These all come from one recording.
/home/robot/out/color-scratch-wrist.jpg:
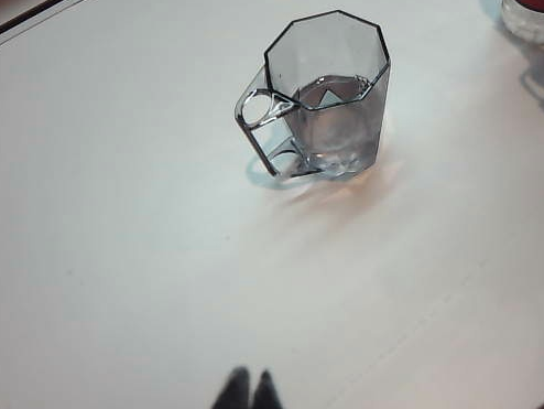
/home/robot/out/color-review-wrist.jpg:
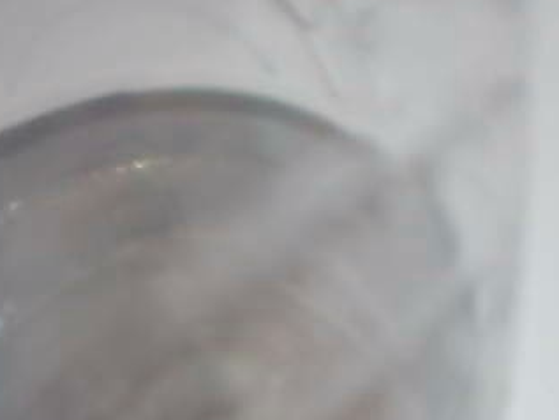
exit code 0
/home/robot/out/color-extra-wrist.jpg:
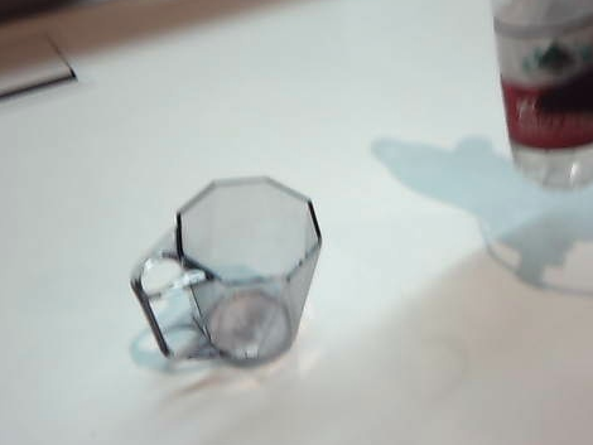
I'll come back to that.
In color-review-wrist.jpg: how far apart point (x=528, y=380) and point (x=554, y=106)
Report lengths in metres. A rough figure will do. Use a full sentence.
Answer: Measured in 3D, the distance from point (x=528, y=380) to point (x=554, y=106) is 0.11 m.
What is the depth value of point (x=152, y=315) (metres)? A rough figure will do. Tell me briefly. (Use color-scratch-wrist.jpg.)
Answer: The camera depth at point (x=152, y=315) is 0.37 m.
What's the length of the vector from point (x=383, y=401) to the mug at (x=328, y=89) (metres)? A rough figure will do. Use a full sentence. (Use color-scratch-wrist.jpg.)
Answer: The distance of point (x=383, y=401) from the mug at (x=328, y=89) is about 0.23 m.
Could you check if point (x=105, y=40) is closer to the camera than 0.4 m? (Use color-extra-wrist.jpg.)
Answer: No.
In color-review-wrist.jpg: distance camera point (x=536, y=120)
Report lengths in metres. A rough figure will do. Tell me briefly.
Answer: The camera depth at point (x=536, y=120) is 0.27 m.
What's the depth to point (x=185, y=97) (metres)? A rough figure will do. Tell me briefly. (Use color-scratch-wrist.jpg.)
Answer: The distance from the camera to point (x=185, y=97) is 0.46 m.
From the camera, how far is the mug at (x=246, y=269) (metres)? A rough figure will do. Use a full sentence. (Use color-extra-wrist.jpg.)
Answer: The mug at (x=246, y=269) lies at roughly 0.39 m from the camera.
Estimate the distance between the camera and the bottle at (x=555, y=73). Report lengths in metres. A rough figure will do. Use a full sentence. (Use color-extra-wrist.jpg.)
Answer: The bottle at (x=555, y=73) lies at roughly 0.34 m from the camera.
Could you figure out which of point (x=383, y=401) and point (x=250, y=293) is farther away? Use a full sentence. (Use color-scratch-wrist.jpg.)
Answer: When point (x=383, y=401) and point (x=250, y=293) are compared by camera distance, the farther is point (x=250, y=293).
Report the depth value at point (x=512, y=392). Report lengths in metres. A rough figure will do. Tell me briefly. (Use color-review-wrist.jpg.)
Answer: The depth of point (x=512, y=392) is 0.19 m.
